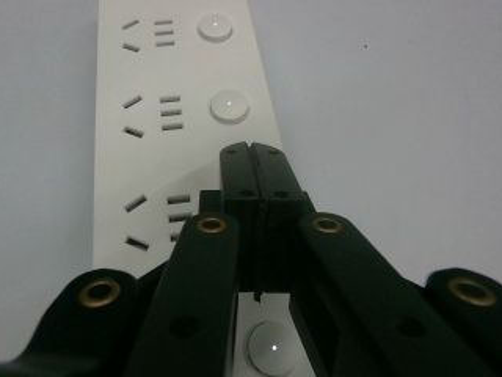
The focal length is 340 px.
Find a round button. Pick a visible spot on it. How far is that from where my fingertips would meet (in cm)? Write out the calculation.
Where the fingertips would meet: at (241, 173), depth ≈ 10.8 cm
Round button: at (215, 27), depth ≈ 15.2 cm
Forward = object depth - fingertip depth = 15.2 - 10.8 = 4.4 cm
Right of the fingertips ≈ -0.9 cm
Down from the fingertips ≈ -6.8 cm
Total distance = sqrt(forward^2 + right^2 + down^2) = sqrt(4.4^2 + (-0.9)^2 + (-6.8)^2) = 8.1 cm
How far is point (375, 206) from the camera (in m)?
0.15
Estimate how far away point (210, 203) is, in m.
0.09
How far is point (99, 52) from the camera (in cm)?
14.8
